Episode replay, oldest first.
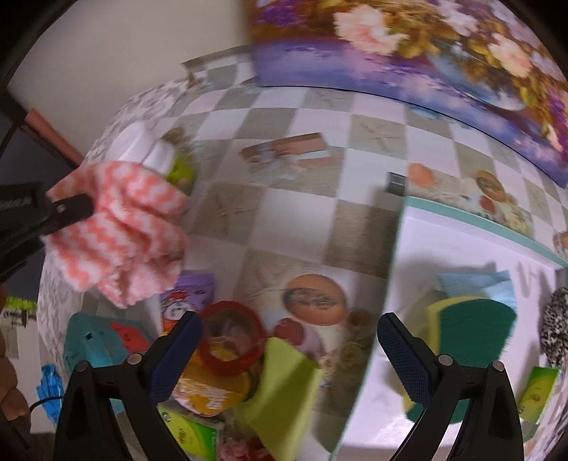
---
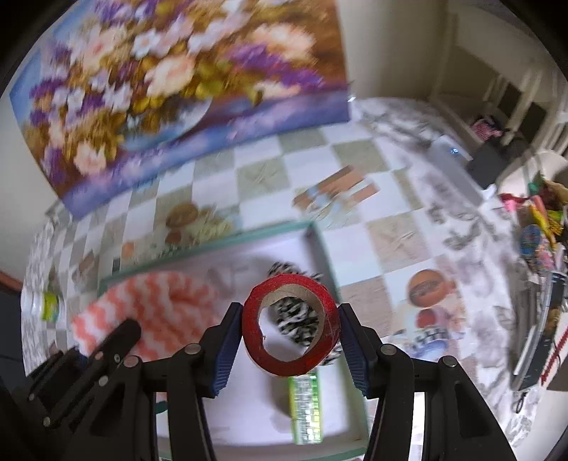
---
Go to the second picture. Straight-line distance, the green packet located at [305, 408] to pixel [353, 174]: twenty-five centimetres.
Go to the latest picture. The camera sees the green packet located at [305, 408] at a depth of thirteen centimetres.
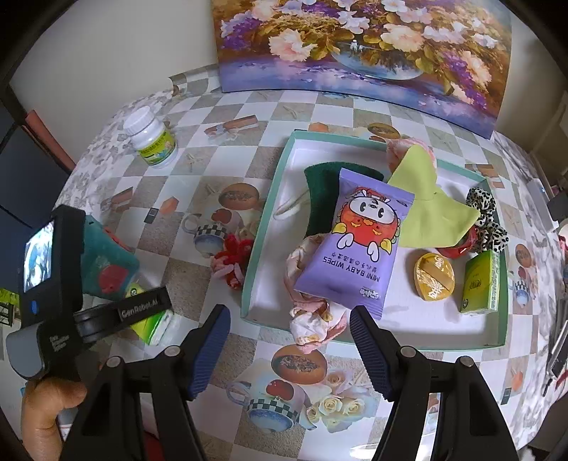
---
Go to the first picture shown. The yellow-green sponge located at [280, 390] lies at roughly fourteen centimetres from the camera.
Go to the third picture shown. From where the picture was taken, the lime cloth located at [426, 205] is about fifteen centimetres away.
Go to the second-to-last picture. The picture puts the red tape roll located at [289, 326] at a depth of eighteen centimetres.
